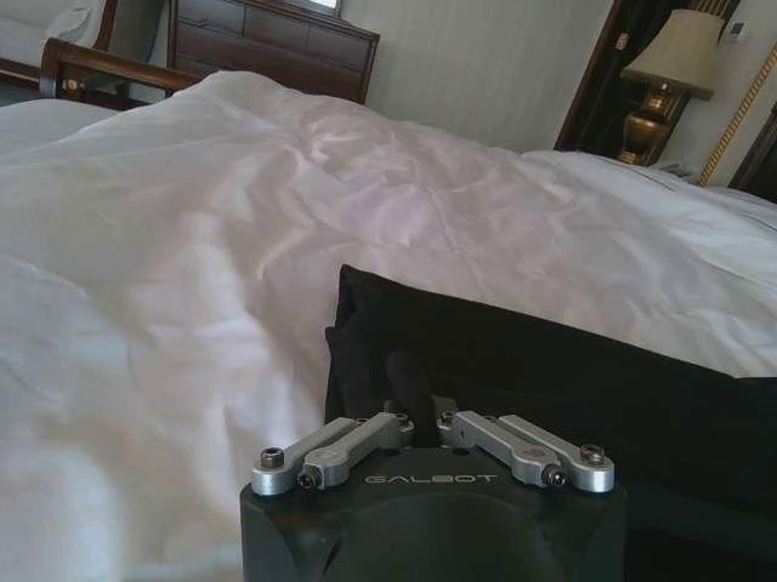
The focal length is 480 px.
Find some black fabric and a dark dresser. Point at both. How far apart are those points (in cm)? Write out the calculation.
Black fabric: at (686, 429), depth: about 35.8 cm
Dark dresser: at (313, 53), depth: about 275.5 cm
Difference across the image: about 165.4 cm
Depth difference = 275.5 - 35.8 = 239.7 cm
Straight-line distance = sqrt(difference across the image^2 + depth difference^2) = sqrt(165.4^2 + 239.7^2) = 291.2 cm
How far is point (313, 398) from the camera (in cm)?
27.6
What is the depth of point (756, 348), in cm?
57.2
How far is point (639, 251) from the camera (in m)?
0.822
